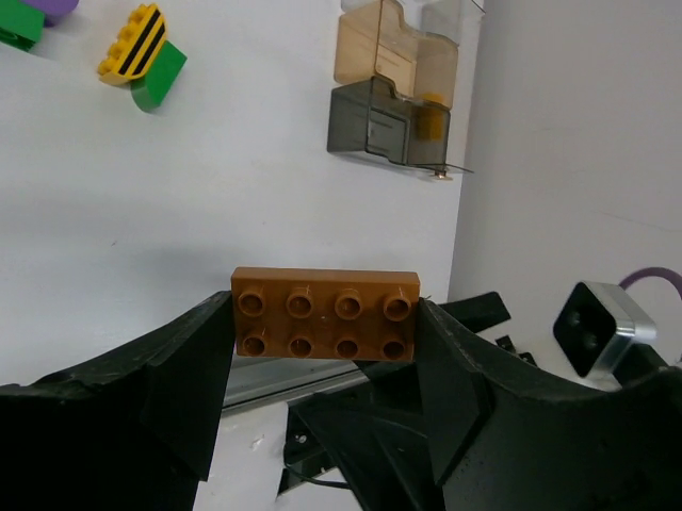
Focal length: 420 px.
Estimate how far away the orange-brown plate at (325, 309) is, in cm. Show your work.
Real size ≈ 3.0 cm
Edge pixels: (323, 358), (326, 270)
Size in the image = √((326 − 323)² + (358 − 270)²) = 88 px
Depth = focal length × real size / size in the image = 420 × 3.0 / 88 = 14.3 cm
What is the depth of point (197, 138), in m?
0.37
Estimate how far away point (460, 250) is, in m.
0.77
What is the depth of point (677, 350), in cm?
54.1
